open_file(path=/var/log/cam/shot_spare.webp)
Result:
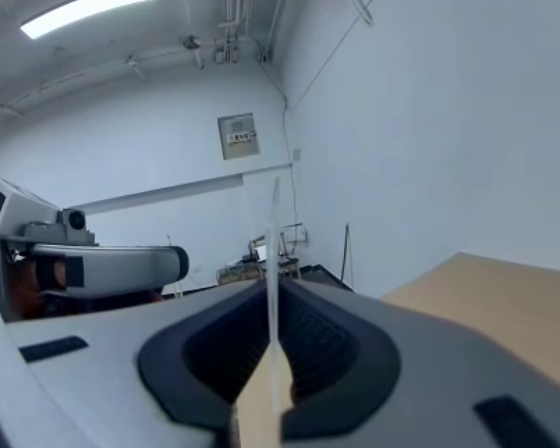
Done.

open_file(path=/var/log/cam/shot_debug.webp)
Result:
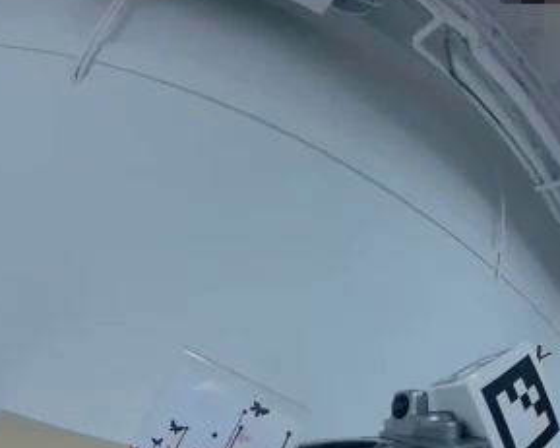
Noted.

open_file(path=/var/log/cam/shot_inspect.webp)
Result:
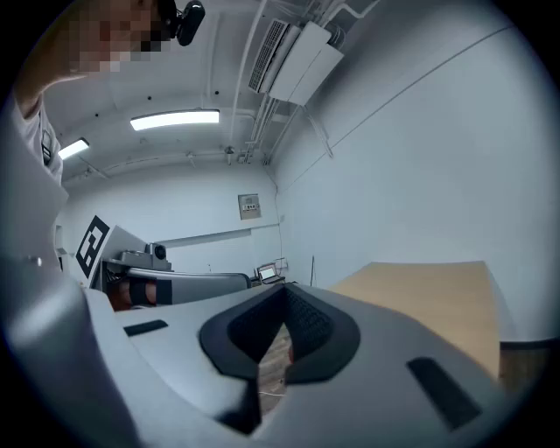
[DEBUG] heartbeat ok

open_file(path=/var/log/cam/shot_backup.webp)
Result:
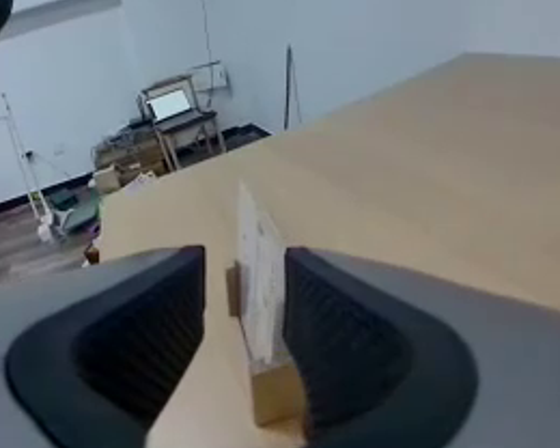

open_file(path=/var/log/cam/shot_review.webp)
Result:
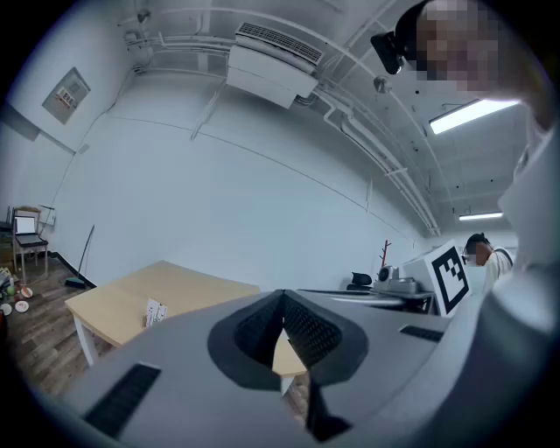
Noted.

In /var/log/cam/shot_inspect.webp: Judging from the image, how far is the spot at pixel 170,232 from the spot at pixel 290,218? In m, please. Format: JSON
{"result_m": 2.43}

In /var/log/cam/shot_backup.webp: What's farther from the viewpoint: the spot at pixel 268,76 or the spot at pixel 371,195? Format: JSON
{"result": "spot at pixel 268,76"}

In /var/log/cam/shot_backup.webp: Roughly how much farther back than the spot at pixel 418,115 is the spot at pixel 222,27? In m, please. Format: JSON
{"result_m": 1.54}

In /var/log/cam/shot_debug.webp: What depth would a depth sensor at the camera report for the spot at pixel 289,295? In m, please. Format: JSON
{"result_m": 1.09}

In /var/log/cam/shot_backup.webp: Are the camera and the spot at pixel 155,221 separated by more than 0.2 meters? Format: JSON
{"result": true}

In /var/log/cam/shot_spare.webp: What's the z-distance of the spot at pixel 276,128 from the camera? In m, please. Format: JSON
{"result_m": 2.47}

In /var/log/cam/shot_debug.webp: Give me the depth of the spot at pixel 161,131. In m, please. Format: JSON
{"result_m": 1.07}

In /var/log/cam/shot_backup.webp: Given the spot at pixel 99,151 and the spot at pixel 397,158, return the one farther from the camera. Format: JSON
{"result": "spot at pixel 99,151"}

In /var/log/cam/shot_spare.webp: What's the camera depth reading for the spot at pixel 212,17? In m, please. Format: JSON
{"result_m": 1.57}

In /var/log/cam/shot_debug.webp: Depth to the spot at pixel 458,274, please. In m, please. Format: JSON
{"result_m": 1.60}

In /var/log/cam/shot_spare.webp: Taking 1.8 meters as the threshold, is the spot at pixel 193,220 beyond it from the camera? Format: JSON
{"result": true}

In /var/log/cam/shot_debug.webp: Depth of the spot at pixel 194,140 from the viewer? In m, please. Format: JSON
{"result_m": 1.11}

